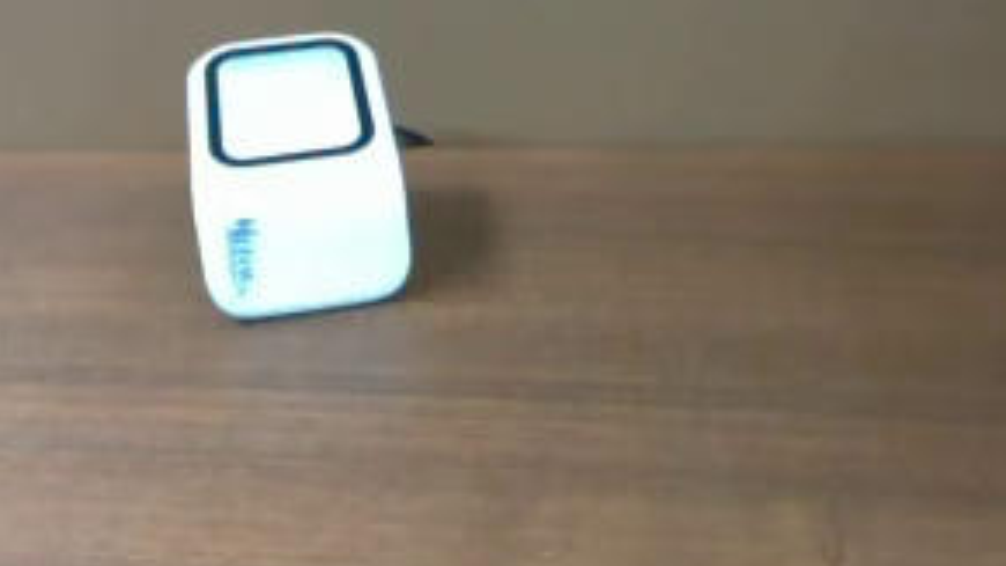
width of the scanner near (300, 171)?
89mm
